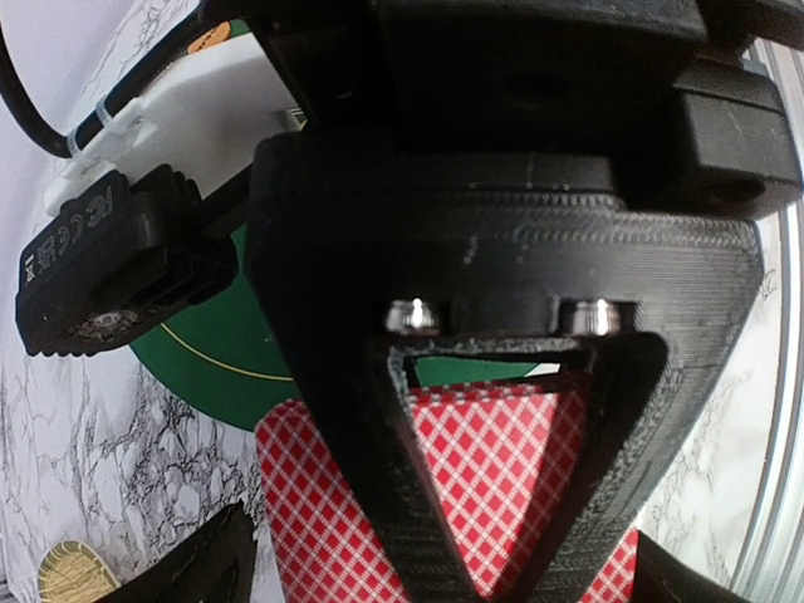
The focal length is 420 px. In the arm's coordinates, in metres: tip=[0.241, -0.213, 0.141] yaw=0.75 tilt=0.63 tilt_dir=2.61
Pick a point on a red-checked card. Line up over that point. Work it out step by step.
Red-checked card: at (500, 445)
Spot straight below the gripper: (413, 530)
Error right in the picture ~ 0.021 m
Error up in the picture ~ 0.027 m
Picture right, in the arm's axes = (cos(yaw), sin(yaw)) = (cos(0.75), sin(0.75)) = (0.732, 0.682)
Picture up, in the arm's axes = (-sin(yaw), cos(yaw)) = (-0.682, 0.732)
Move = error right * picture right + error up * picture up = 0.021 * (0.732, 0.682) + 0.027 * (-0.682, 0.732) = (-0.003, 0.034) m
Target = tip + move = (0.241, -0.213) + (-0.003, 0.034) = (0.238, -0.179) m
Length of the move = sqrt((-0.003)**2 + 0.034**2) = 0.034 m
Already lined up (within 0.02 m)? 0.034 >= 0.02, so no
